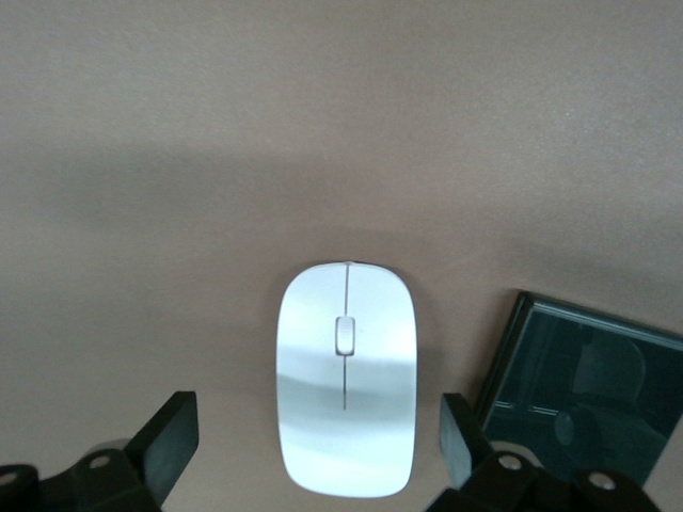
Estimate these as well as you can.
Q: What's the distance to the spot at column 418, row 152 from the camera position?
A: 16.2 cm
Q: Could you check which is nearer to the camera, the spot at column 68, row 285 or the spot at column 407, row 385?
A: the spot at column 407, row 385
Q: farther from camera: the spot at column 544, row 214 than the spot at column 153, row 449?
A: yes
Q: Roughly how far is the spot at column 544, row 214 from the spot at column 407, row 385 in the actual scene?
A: 8.6 cm
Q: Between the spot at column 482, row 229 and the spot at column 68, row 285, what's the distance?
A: 18.7 cm
